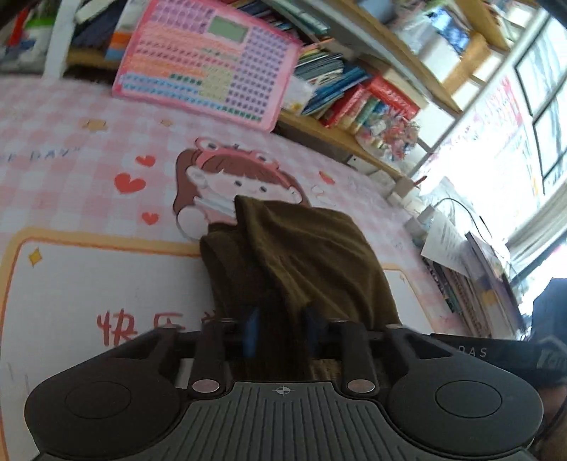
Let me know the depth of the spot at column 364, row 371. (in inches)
2.6

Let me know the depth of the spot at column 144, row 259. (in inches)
7.4

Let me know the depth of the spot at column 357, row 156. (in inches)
25.4

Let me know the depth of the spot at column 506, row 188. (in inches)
57.1

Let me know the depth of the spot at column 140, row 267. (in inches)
7.2

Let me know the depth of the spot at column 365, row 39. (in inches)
18.8

